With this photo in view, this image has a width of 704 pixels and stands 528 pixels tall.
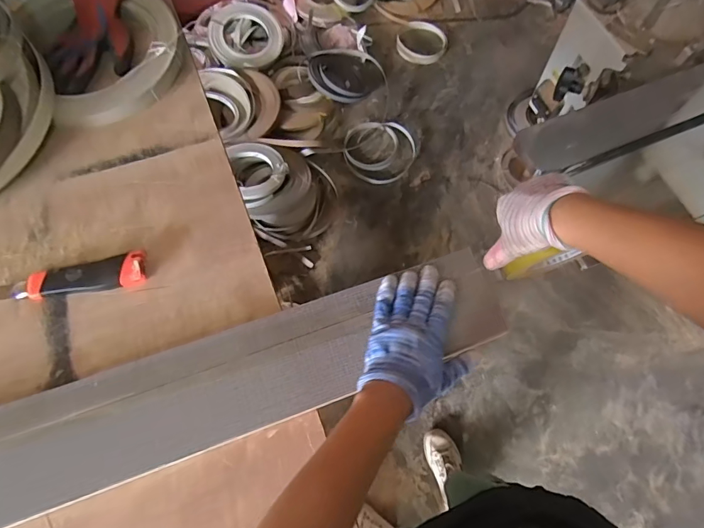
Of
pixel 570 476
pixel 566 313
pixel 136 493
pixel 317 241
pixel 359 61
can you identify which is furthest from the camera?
pixel 359 61

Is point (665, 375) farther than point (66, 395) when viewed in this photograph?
Yes

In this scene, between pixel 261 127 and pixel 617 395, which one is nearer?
pixel 617 395

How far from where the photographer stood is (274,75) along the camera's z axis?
1.848 meters

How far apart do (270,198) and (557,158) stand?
1.190 metres

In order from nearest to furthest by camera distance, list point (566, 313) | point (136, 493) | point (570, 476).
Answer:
point (136, 493) → point (570, 476) → point (566, 313)

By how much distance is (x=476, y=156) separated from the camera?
1.695m

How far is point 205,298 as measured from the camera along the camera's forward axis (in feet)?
1.763

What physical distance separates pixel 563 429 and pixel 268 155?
4.717 ft

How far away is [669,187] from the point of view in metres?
1.480

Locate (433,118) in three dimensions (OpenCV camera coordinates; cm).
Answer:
(35.8, -63.3, 181.3)

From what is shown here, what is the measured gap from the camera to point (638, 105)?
0.613m

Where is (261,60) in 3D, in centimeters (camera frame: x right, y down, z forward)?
(-38.4, -88.5, 189.4)

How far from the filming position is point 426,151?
1749 millimetres

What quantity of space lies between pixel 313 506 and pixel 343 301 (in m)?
0.231

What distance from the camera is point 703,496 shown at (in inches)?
47.28

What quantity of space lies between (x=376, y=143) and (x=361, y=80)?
12.95 inches

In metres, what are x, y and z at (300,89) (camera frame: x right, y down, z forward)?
(-0.210, -0.744, 1.841)

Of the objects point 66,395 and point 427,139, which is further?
point 427,139

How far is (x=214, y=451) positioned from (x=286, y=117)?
1540mm

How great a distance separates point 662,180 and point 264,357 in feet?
5.515

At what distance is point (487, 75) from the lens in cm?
186.1

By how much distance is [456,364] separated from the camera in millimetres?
452
